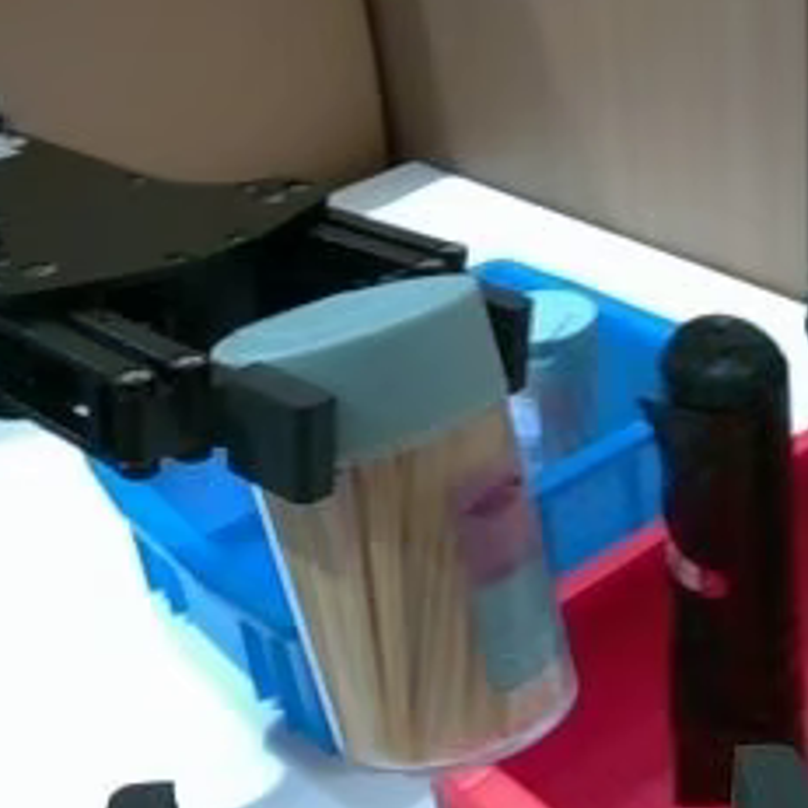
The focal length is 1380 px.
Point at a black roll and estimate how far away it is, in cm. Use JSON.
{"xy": [722, 417], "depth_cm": 38.8}
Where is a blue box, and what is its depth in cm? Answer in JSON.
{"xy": [239, 585], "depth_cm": 48.7}
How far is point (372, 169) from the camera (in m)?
1.035
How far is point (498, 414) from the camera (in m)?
0.242
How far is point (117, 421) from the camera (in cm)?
22.4
